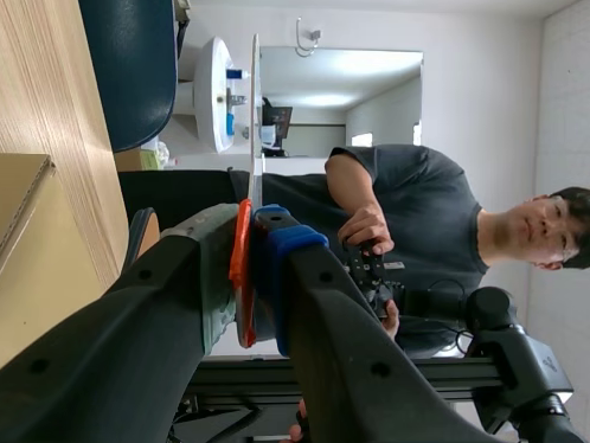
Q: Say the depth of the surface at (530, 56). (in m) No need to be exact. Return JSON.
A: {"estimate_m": 2.69}
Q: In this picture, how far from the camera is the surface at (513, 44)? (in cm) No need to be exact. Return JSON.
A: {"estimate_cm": 268}
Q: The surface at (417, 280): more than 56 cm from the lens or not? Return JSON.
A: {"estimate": true}
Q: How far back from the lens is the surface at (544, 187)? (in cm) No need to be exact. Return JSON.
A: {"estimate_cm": 268}
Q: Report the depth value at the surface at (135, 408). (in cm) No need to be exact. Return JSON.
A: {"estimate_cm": 8}
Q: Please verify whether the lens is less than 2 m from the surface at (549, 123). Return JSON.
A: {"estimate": false}
